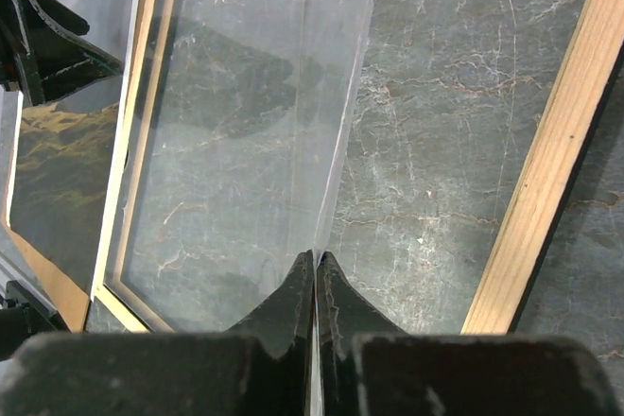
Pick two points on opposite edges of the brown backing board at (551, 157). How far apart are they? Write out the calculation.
Real span ≈ 1.9 cm
Edges: (529, 149), (575, 167)
Span in pixels = √((575 − 529)² + (167 − 149)²) = 49 px
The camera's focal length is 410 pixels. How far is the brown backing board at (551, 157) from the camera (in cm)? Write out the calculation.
Distance = focal length × real span ÷ span in pixels = 410 × 1.9 ÷ 49 = 15.9 cm
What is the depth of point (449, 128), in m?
0.199
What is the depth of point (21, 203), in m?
0.549
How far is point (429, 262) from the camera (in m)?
0.204
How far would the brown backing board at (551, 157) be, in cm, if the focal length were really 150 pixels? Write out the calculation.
Distance = focal length × real span ÷ span in pixels = 150 × 1.9 ÷ 49 = 5.8 cm
